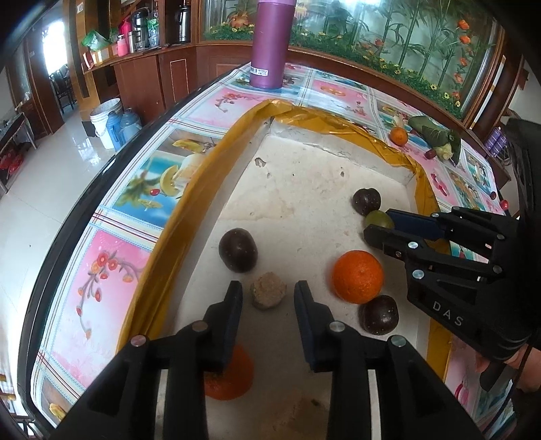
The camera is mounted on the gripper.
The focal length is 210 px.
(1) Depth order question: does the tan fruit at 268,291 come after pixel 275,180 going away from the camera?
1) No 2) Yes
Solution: 1) No
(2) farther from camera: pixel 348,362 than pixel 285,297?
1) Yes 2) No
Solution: 2) No
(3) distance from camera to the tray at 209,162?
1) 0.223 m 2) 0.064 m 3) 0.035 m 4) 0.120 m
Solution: 4) 0.120 m
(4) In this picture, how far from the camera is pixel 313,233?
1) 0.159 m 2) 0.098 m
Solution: 1) 0.159 m
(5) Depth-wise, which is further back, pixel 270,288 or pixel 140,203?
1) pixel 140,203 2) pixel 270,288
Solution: 1) pixel 140,203
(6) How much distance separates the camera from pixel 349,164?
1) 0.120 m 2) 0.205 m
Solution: 2) 0.205 m
